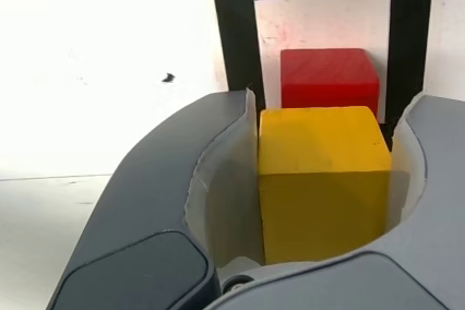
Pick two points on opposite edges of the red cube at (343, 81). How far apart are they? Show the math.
Real size ~ 4.0 cm
Edge pixels: (281, 81), (379, 81)
Size in the image = 379 - 281 = 98 px
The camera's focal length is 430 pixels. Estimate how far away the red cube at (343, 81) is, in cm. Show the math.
Depth = focal length * real size / size in the image = 430 * 4.0 / 98 = 17.6 cm
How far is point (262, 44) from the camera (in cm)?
20.6
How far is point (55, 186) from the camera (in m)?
0.260
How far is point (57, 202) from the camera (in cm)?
26.7
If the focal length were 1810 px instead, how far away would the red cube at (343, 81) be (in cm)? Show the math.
Depth = focal length * real size / size in the image = 1810 * 4.0 / 98 = 73.9 cm
